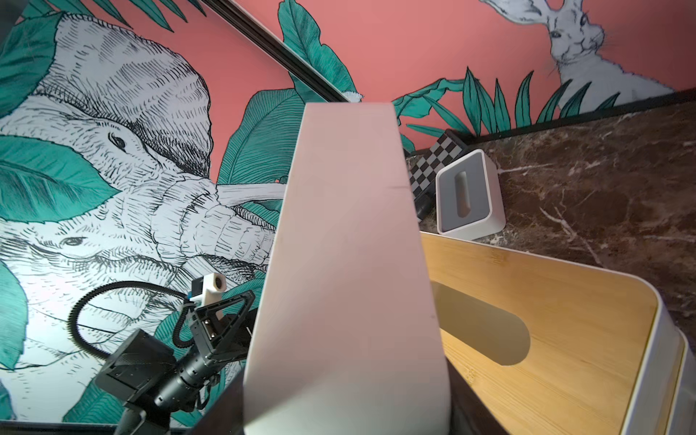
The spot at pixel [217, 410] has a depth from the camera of 64 millimetres.
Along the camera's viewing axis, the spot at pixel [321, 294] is 76 millimetres out.
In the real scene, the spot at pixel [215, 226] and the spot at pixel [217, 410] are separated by 667 millimetres, point to point.
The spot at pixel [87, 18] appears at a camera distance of 497 millimetres.
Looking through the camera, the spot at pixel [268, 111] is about 691 millimetres away.
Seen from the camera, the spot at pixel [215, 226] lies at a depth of 653 millimetres.
